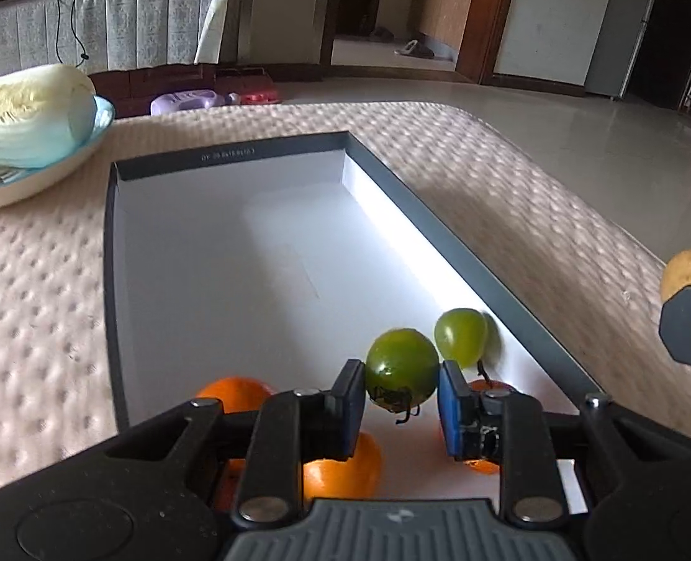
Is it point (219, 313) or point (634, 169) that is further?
point (634, 169)

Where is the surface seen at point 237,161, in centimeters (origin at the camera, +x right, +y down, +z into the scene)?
(-7.5, -8.1, 30.6)

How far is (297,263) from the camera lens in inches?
10.64

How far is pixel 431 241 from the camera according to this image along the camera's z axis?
25.3 centimetres

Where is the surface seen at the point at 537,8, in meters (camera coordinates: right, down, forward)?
(1.046, -1.548, 2.133)

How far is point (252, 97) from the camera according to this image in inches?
66.18

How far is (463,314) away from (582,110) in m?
2.85

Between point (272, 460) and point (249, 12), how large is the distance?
207.2 centimetres

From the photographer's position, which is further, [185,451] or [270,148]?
[270,148]

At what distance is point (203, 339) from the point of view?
21.8 cm

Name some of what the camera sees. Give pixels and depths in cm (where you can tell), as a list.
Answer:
- dark green round fruit (401, 367): 13.8 cm
- cabbage (7, 116)
- lighter green fruit (462, 337): 20.9 cm
- pale quilted cover (12, 308): 21.7 cm
- light blue plate (18, 184): 27.0 cm

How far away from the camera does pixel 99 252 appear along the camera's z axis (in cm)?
26.3

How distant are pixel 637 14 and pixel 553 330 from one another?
3355mm

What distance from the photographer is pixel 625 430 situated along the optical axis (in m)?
0.08

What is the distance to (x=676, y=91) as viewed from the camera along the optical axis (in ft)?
9.76

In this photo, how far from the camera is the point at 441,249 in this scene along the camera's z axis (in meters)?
0.25

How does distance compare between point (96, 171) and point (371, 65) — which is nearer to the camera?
point (96, 171)

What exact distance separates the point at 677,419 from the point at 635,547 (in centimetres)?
20.8
